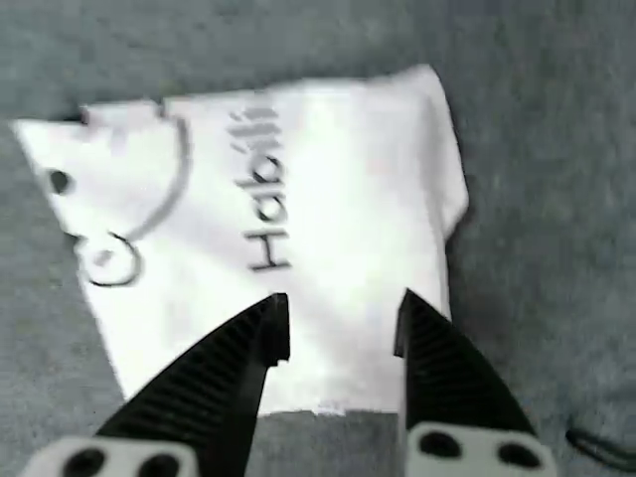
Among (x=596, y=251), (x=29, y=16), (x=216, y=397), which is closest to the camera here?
(x=216, y=397)

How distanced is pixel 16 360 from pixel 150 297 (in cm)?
8.2

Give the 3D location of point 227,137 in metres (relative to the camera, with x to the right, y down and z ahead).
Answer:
(-0.035, -0.043, 0.203)

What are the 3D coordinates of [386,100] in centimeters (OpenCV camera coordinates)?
(3.5, -5.8, 19.8)

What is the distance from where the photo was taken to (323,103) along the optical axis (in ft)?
0.65

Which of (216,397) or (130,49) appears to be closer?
(216,397)

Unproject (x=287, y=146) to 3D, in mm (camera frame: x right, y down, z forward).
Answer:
(-8, -39, 204)

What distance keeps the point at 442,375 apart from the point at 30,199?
8.08 inches

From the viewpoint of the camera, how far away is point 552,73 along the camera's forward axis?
0.663 feet

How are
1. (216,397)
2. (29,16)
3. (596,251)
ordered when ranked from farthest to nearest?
(596,251) → (29,16) → (216,397)

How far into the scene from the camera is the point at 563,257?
22.5 cm

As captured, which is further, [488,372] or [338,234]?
[338,234]

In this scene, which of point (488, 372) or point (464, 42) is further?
point (464, 42)

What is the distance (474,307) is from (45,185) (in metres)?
0.22

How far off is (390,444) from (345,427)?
28 mm

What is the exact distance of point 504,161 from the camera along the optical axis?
21.1 cm

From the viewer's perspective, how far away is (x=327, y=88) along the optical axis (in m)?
0.20

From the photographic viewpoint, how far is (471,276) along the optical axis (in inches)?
8.95

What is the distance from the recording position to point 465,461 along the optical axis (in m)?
0.07

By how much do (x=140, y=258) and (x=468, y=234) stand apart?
158 millimetres

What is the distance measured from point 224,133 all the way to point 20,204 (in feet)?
0.34

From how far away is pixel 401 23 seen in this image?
19.4 cm

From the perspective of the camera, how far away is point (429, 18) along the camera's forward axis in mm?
193
